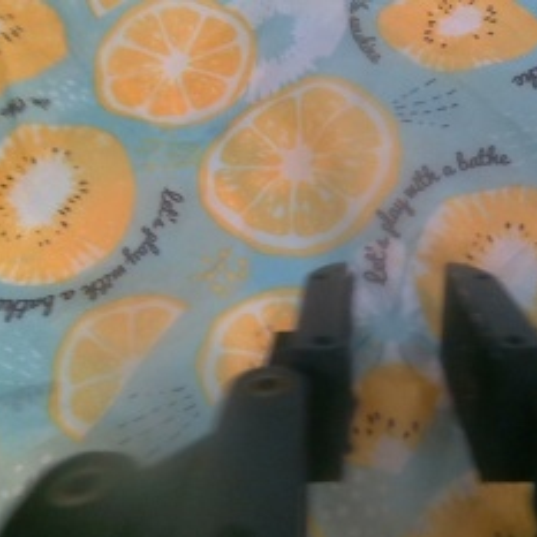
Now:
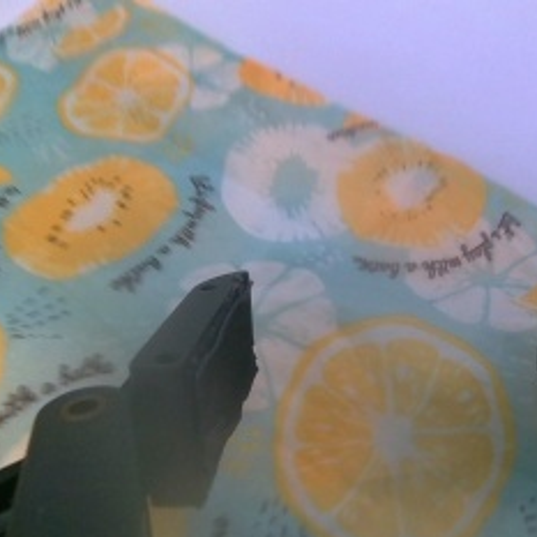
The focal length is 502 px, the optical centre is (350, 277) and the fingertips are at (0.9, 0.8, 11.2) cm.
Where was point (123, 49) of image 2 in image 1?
out of view
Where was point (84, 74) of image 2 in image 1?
out of view
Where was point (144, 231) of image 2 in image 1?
[527, 41]
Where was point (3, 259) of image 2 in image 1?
[387, 50]
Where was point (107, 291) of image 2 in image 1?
[507, 86]
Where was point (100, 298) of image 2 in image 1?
[498, 92]
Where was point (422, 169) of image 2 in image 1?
out of view
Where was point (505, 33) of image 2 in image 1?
out of view
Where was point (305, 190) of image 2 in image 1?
out of view
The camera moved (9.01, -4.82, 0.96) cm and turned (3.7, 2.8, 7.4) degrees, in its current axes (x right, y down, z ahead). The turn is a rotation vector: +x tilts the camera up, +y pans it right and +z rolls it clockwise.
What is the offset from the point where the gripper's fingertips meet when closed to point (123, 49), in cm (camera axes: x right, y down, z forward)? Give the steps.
In image 1: out of view, so can't triangulate
Depth ≈ 18.8 cm
Right of the camera = (x − centre x) × depth ÷ focal length = (123 − 350) × 18.8 ÷ 502 = -8.5 cm
Down from the camera = (y − centre y) × depth ÷ focal length = (49 − 277) × 18.8 ÷ 502 = -8.5 cm
From the fingertips = (right, down, depth) − fingertips = (-8.5, -8.5, 18.8) − (0.9, 0.8, 11.2) = (-9.4, -9.3, 7.6) cm
Would closing now pinch that exact spot? no
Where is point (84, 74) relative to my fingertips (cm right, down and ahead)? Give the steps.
In image 1: out of view, so can't triangulate
Depth ≈ 18.2 cm
Right of the camera ≈ -9.8 cm
Down from the camera ≈ -7.4 cm
From the fingertips = (right, down, depth) − fingertips = (-9.8, -7.4, 18.2) − (0.9, 0.8, 11.2) = (-10.7, -8.2, 7.0) cm
Would closing now pinch that exact spot? no
